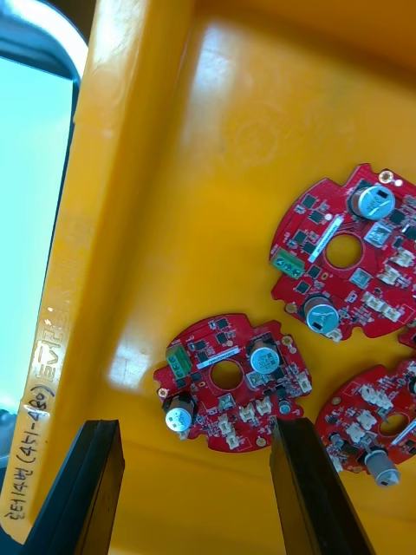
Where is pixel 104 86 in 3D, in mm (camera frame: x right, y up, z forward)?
(-32, 61, 112)

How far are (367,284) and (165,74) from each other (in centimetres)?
14.7

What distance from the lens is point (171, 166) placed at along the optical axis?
0.598ft

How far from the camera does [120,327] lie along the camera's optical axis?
0.21 m

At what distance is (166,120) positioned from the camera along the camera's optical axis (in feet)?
0.57

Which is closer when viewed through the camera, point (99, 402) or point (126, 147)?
point (126, 147)

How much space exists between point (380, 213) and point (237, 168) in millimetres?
74

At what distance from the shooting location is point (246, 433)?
8.43 inches

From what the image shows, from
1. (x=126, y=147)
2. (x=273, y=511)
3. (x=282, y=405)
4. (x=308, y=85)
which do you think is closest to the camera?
(x=126, y=147)

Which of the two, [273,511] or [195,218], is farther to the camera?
[273,511]

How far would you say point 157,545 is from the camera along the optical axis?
189 millimetres

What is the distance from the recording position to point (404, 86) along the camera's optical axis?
164 millimetres

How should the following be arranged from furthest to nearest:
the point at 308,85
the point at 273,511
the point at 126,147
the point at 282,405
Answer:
the point at 273,511 → the point at 282,405 → the point at 308,85 → the point at 126,147

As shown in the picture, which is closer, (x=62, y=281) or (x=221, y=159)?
(x=62, y=281)

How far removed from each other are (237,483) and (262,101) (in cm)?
24.5

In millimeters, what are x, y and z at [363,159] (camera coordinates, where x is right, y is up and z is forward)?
(85, 57, 176)

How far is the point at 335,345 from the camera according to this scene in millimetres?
208

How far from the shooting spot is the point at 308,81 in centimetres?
16.7

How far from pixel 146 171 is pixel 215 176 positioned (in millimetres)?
36

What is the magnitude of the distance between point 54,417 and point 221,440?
0.360ft

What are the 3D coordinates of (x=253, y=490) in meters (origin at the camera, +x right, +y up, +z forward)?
(0.038, -0.156, 0.238)

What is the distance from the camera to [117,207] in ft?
0.47

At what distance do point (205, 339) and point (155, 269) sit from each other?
5.3cm
